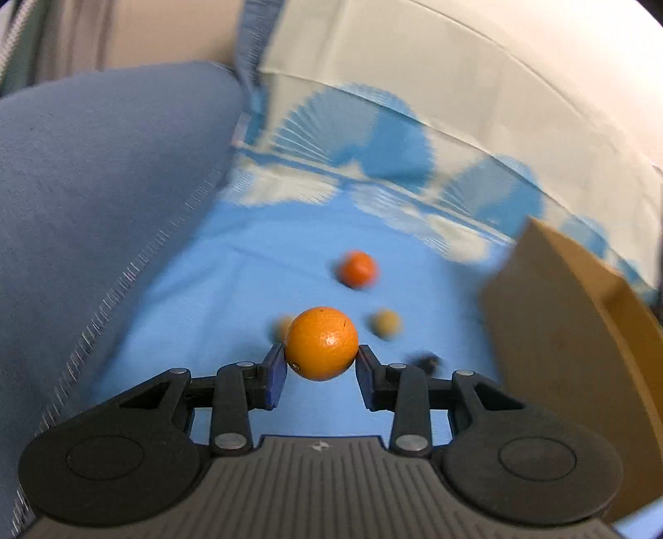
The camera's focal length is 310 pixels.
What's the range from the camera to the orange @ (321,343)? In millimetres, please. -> 134 millimetres
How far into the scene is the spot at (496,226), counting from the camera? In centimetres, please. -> 55.4 centimetres
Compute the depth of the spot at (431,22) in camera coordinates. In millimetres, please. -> 367 millimetres
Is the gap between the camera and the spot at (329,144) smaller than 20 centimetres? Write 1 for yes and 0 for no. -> 0
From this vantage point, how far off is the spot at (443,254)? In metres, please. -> 0.435 metres
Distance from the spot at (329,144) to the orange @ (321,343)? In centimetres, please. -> 41.9 centimetres
